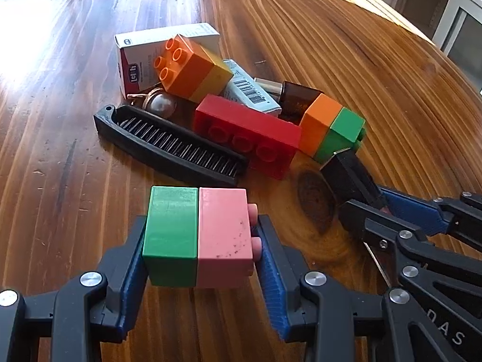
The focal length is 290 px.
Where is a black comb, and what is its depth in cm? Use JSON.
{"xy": [163, 145], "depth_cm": 17.3}
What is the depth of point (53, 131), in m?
0.19
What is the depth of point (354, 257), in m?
0.15
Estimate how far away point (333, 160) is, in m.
0.16
